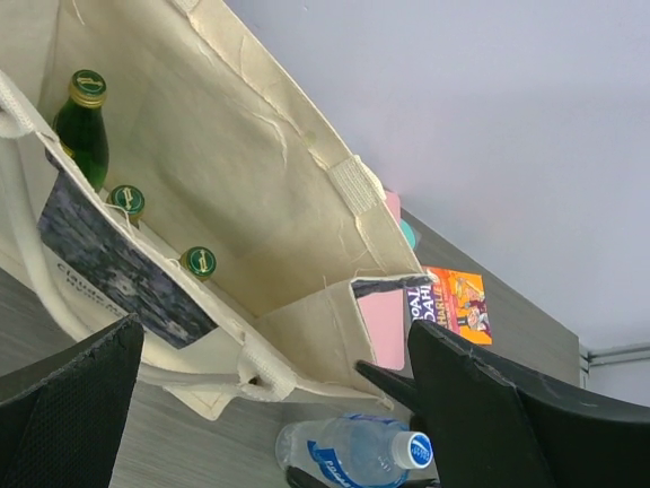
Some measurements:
From the point of view of a person staring straight into this camera, is the green bottle at x=79, y=129 toward their left or right?

Right.

Relative to the green bottle at x=79, y=129, which way, right or left in the camera view, is the gripper's sideways misalignment?

Right.

